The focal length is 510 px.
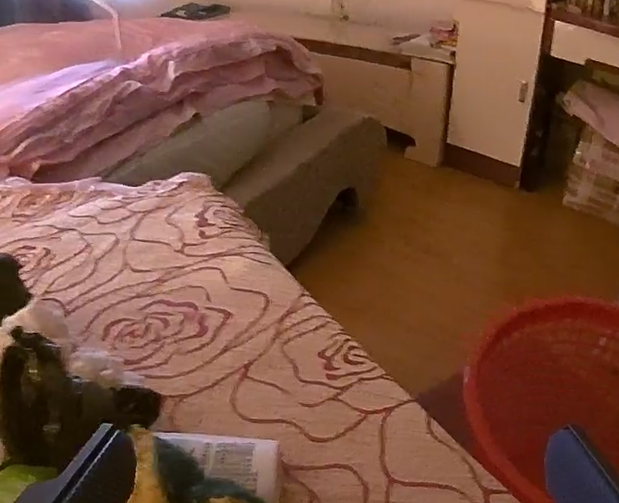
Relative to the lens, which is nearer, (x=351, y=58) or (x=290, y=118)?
(x=290, y=118)

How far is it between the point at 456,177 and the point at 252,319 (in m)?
1.556

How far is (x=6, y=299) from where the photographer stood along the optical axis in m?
0.262

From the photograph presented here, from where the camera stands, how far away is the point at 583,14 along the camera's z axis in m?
1.252

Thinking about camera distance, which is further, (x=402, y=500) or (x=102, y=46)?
(x=102, y=46)

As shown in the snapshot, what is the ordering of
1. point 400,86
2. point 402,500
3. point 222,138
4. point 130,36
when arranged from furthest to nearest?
point 400,86 > point 130,36 > point 222,138 > point 402,500

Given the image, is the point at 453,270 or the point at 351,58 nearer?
the point at 453,270

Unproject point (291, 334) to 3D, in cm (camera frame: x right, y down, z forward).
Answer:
(-1.0, 4.7, 28.8)

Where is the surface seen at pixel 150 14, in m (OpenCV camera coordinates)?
(-1.065, -1.586, 3.065)

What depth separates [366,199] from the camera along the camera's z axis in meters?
1.493

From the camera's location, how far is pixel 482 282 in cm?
127.1

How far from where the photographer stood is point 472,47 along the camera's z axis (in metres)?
1.493

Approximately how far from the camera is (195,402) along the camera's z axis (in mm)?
249

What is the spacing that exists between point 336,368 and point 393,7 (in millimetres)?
2120

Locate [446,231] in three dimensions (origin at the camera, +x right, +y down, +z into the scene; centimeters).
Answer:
(39.6, -6.1, 145.6)

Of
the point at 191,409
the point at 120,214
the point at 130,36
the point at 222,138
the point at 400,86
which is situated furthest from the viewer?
the point at 400,86

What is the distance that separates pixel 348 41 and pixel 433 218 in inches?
31.82

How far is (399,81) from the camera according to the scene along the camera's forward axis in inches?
67.67

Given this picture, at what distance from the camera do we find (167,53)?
39.55 inches

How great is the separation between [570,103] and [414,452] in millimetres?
1599

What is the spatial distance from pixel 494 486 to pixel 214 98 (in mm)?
1026

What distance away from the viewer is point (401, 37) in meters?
1.774

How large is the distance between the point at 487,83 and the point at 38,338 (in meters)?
1.617
